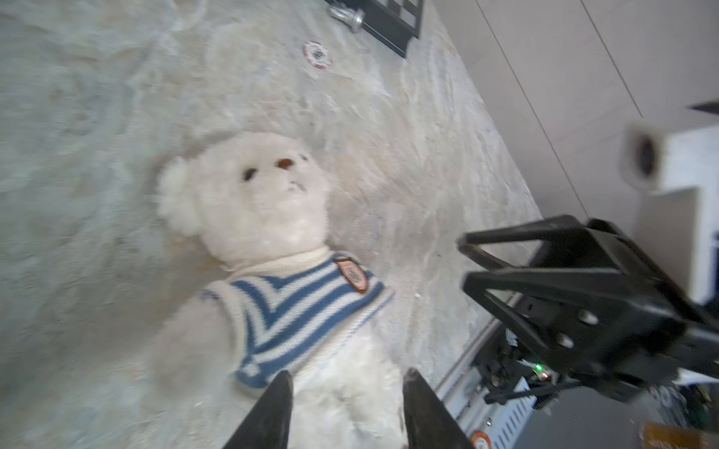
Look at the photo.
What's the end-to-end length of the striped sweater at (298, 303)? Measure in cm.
It's 12.6 cm long.
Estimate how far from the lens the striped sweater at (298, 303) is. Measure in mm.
I'd say 184 mm.
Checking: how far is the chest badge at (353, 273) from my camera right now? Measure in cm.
About 22.4 cm.
